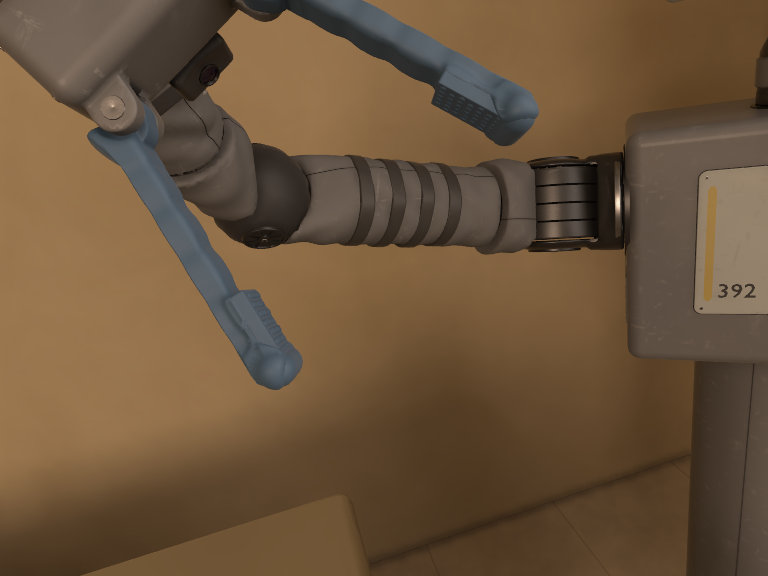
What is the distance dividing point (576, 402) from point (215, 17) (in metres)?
1.678

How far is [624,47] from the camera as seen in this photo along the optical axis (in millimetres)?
1355

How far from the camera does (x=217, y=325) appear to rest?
4.372ft

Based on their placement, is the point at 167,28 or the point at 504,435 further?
the point at 504,435

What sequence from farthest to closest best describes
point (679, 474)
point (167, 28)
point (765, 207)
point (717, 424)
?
point (679, 474) > point (717, 424) > point (765, 207) > point (167, 28)

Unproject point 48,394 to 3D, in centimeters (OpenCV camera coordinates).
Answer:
(-80.5, 25.6, 128.7)

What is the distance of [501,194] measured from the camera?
0.606m

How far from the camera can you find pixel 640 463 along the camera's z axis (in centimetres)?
184.2

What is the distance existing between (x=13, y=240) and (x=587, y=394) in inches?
62.90

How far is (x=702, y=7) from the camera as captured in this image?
1371mm

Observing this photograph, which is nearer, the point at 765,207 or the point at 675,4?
the point at 765,207

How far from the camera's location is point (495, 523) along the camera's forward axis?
175.5 centimetres

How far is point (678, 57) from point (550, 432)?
112.8cm

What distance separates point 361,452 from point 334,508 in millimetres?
703

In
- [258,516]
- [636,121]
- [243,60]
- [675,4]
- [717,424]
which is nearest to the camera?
[636,121]

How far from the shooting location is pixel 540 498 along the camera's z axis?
70.17 inches

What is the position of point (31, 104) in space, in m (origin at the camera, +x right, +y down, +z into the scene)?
(-0.718, -0.374, 1.093)

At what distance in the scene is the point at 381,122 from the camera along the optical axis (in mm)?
1271

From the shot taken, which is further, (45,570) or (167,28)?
(45,570)

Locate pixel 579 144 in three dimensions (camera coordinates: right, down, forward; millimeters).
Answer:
(514, -377, 1410)

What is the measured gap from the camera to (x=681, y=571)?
58.62 inches

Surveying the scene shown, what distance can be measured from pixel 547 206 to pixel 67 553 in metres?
1.540

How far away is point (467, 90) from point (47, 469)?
153.1cm
